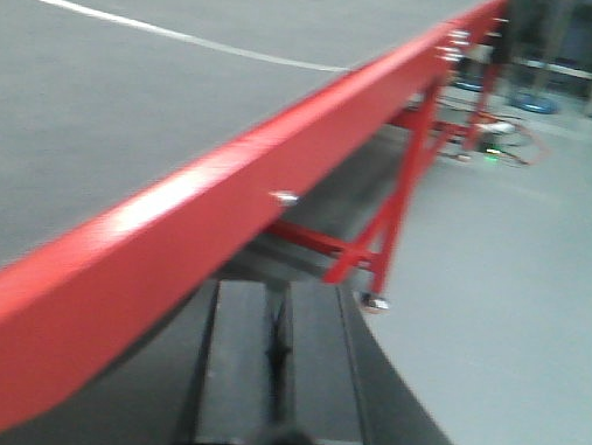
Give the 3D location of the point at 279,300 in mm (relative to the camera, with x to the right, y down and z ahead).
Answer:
(-3, 15, 111)

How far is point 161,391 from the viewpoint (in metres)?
0.082

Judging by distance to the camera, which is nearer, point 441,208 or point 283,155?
point 283,155

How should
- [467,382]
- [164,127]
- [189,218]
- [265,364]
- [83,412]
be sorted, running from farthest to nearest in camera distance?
[467,382] → [164,127] → [189,218] → [265,364] → [83,412]

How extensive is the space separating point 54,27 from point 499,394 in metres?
1.508

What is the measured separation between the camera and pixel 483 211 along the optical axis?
270.3 centimetres

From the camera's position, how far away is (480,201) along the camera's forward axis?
9.189 ft

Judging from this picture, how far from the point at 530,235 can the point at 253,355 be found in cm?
267.2

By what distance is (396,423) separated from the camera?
3.21 inches

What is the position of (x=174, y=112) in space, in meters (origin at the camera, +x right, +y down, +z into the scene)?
(-0.112, -0.102, 0.528)

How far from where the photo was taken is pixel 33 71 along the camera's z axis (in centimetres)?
59.4

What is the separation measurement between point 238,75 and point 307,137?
6.05 inches

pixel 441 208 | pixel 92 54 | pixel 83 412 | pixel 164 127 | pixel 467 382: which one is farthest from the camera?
pixel 441 208

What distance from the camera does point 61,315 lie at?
0.294m

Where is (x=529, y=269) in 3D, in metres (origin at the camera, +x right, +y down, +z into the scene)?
(0.907, 0.179, 2.327)

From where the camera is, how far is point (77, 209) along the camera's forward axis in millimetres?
353

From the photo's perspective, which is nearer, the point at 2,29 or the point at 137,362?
the point at 137,362

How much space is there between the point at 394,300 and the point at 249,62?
1425mm

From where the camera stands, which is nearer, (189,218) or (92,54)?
(189,218)

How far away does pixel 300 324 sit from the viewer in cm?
10.3

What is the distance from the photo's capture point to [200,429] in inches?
3.19

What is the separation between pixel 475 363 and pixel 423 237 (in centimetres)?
71.4

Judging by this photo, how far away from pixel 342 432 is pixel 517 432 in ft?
5.597
